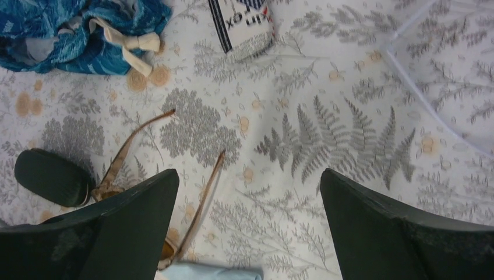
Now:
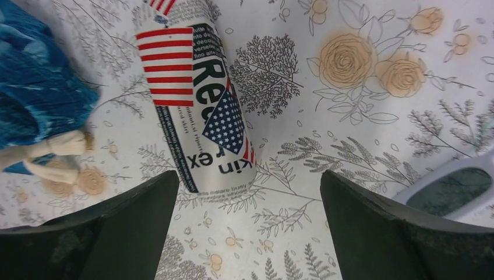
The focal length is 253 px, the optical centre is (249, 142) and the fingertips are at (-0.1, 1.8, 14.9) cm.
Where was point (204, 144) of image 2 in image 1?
[236, 7]
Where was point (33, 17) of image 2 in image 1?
out of view
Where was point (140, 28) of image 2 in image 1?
out of view
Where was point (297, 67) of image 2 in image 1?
out of view
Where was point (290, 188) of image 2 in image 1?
[301, 52]
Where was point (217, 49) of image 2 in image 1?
out of view
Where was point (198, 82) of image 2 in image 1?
out of view
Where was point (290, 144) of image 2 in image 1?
[299, 19]
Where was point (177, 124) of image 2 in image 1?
[221, 1]
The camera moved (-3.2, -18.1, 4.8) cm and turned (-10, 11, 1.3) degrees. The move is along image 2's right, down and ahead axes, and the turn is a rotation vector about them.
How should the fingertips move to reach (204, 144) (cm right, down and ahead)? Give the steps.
Same point in image 1: (236, 7)
Lens distortion: small
With the camera's turn undone = (236, 7) rotated by (10, -11, -1.3) degrees = (177, -61)
Shift in y = -61 − 144 = -205 px
Pixels from centre = -61 − 142 = -203 px
Depth = (focal length × move down − pixels from centre × move ahead) / shift = (253 × (-18.1) − (-203) × 4.8) / (-205) = (-4579.3 − (-974.4)) / (-205) = -3604.9 / (-205) = 17.6 cm
Right of the camera = (x − centre x) × depth / focal length = (204 − 249) × 17.6 / 253 = -3.1 cm
Down from the camera = (y − centre y) × depth / focal length = (144 − 142) × 17.6 / 253 = 0.1 cm
Offset = (right, down, depth) − fingertips = (-3.1, 0.1, 17.6) − (-0.1, 1.8, 14.9) = (-3.0, -1.7, 2.7) cm
If I closed now, would that point be between the fingertips? no
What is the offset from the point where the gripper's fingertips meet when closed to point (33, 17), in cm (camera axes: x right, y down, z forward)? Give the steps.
Same point in image 1: out of view, so can't triangulate
Depth ≈ 20.5 cm
Right of the camera ≈ -17.7 cm
Down from the camera ≈ -10.3 cm
Offset = (right, down, depth) − fingertips = (-17.7, -10.3, 20.5) − (-0.1, 1.8, 14.9) = (-17.6, -12.1, 5.6) cm
If I closed now, would that point be between the fingertips? no
